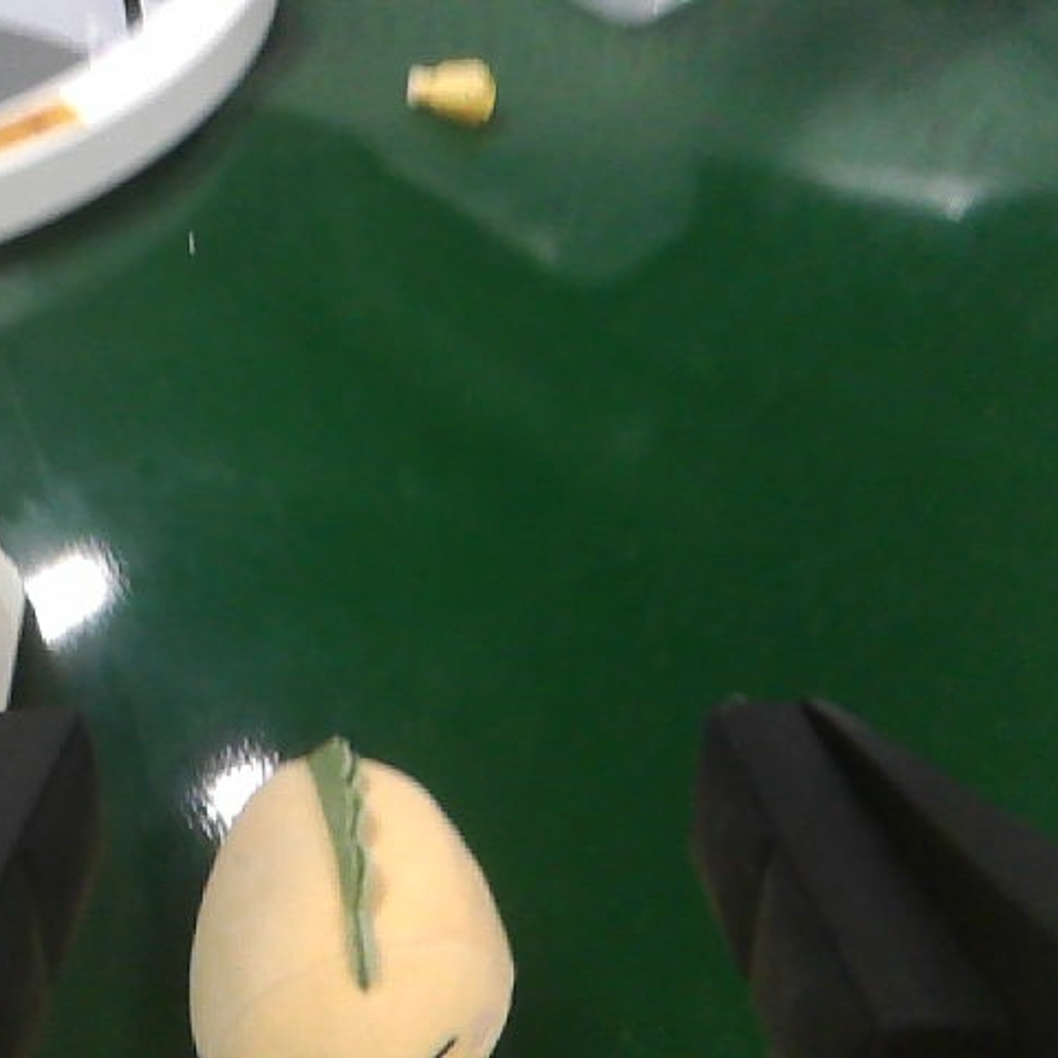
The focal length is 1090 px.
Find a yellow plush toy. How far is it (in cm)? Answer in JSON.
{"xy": [347, 937], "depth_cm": 23.7}
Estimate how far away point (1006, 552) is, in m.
0.38
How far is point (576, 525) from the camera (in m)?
0.38
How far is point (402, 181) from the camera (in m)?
0.50
